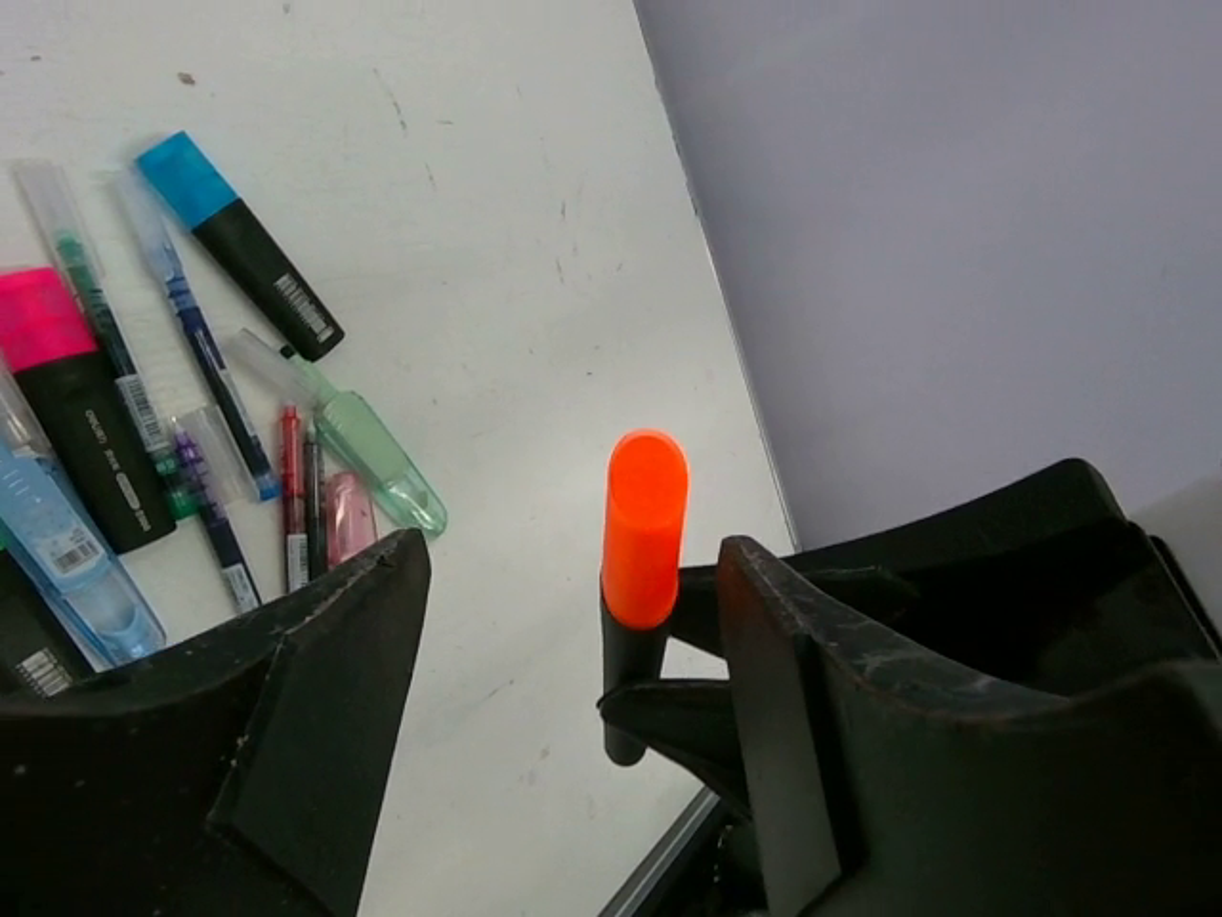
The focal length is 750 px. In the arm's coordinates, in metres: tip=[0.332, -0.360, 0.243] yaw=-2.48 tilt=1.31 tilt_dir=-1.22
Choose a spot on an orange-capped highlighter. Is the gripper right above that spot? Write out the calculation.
Orange-capped highlighter: pixel (646, 472)
Where the gripper would land: (569, 549)
Gap right in the picture ≈ 0.005 m
Gap up in the picture ≈ 0.014 m
Picture right, in the arm's axes = (cos(yaw), sin(yaw)) = (cos(-2.48), sin(-2.48)) = (-0.789, -0.614)
Picture up, in the arm's axes = (-sin(yaw), cos(yaw)) = (0.614, -0.789)
Move = gap right * picture right + gap up * picture up = 0.005 * (-0.789, -0.614) + 0.014 * (0.614, -0.789) = (0.005, -0.014) m
Goal = tip + move = (0.332, -0.360) + (0.005, -0.014) = (0.337, -0.374) m
Distance to move = sqrt(0.005^2 + (-0.014)^2) = 0.015 m
Lined up (within 0.02 m)? 0.015 < 0.02, so yes
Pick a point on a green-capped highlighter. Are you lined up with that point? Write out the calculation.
Green-capped highlighter: pixel (354, 430)
Where the gripper would land: (569, 549)
Gap right in the picture ≈ 0.067 m (measured parallel to the ground, though from here the point appears left of the landing spot)
Gap up in the picture ≈ 0.087 m
Picture right, in the arm's axes = (cos(yaw), sin(yaw)) = (cos(-2.48), sin(-2.48)) = (-0.789, -0.614)
Picture up, in the arm's axes = (-sin(yaw), cos(yaw)) = (0.614, -0.789)
Move = gap right * picture right + gap up * picture up = 0.067 * (-0.789, -0.614) + 0.087 * (0.614, -0.789) = (0.001, -0.110) m
Goal = tip + move = (0.332, -0.360) + (0.001, -0.110) = (0.333, -0.470) m
Distance to move = sqrt(0.001^2 + (-0.110)^2) = 0.110 m
Lined up (within 0.02 m)? 0.110 >= 0.02, so no
